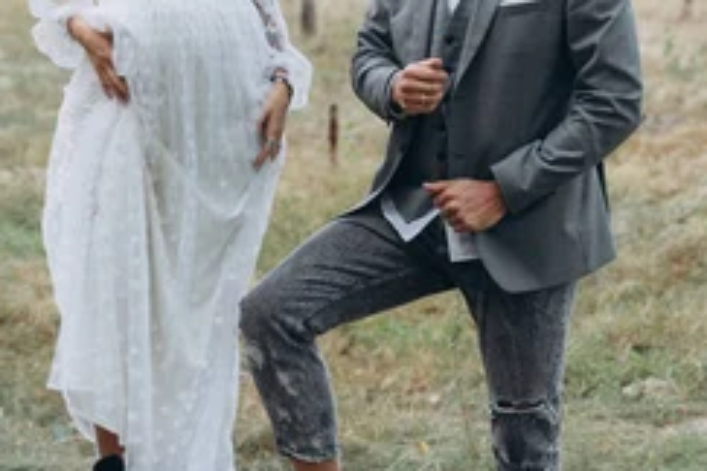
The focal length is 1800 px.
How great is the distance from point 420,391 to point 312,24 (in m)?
17.5

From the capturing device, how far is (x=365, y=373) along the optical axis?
24.6 feet

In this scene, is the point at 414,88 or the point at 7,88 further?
the point at 7,88

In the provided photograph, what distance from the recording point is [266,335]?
3.80 m

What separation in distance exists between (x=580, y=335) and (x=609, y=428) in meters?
1.24

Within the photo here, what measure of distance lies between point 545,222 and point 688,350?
13.6 feet

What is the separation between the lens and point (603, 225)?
3.87m

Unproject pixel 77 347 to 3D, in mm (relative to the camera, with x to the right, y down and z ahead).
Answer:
(-619, 251, 4014)

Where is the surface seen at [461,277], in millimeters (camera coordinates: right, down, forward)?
(228, 90, 3872)

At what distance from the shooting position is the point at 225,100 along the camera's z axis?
4.05m

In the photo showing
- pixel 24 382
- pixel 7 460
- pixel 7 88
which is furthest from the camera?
pixel 7 88

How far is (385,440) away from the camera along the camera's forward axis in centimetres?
675

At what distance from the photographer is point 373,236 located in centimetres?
386

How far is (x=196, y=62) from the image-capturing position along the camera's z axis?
13.2 feet

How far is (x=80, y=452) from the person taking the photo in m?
6.67

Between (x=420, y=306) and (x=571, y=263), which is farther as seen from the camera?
(x=420, y=306)

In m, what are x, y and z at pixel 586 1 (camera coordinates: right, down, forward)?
(0.46, -0.47, 3.65)

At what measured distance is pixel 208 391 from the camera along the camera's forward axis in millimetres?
4098

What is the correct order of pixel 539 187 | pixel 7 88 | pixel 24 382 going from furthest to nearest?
pixel 7 88
pixel 24 382
pixel 539 187

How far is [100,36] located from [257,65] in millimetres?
372

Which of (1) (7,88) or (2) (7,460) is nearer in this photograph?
(2) (7,460)

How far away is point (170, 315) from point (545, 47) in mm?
1031

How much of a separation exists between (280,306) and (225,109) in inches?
21.2
